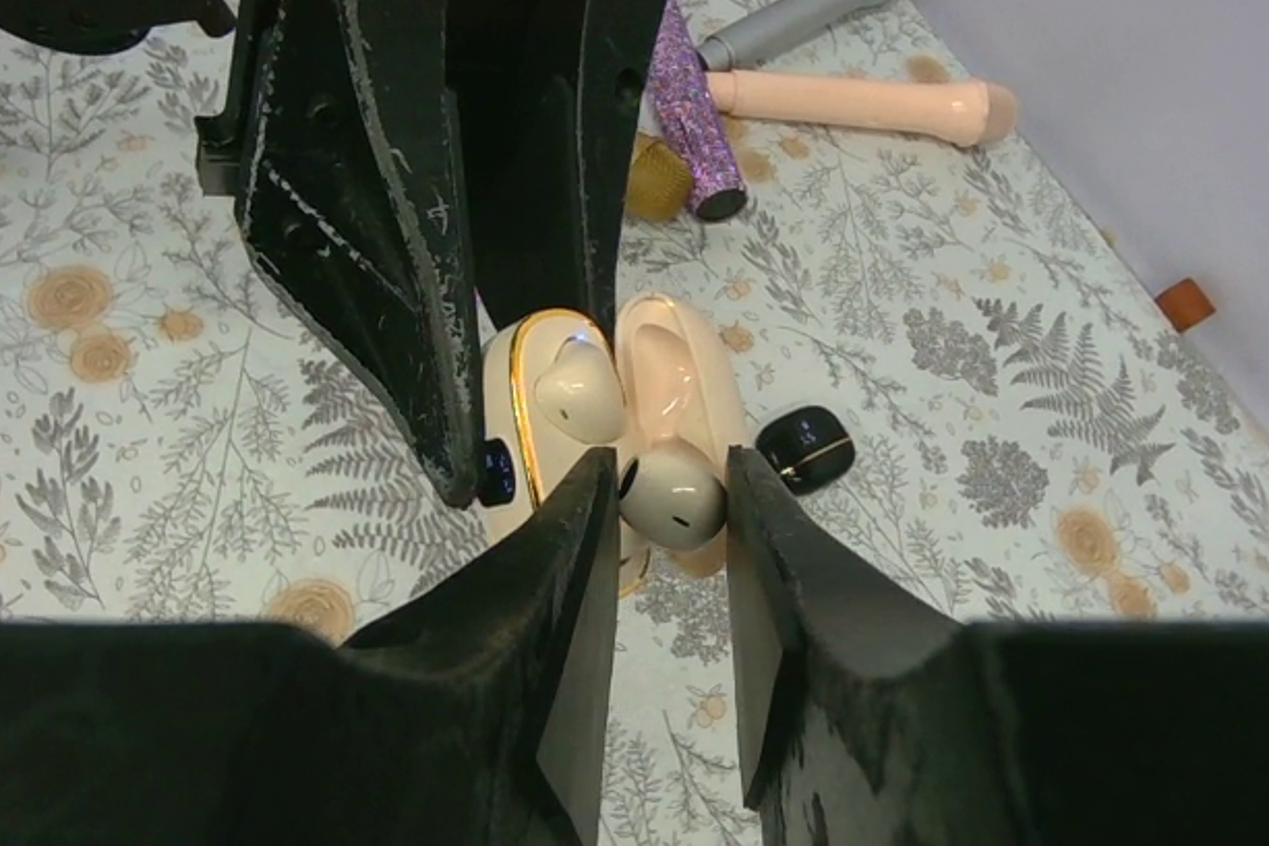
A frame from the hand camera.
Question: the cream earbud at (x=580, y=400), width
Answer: About 1.6 centimeters

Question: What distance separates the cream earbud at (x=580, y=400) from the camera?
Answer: About 15.6 centimeters

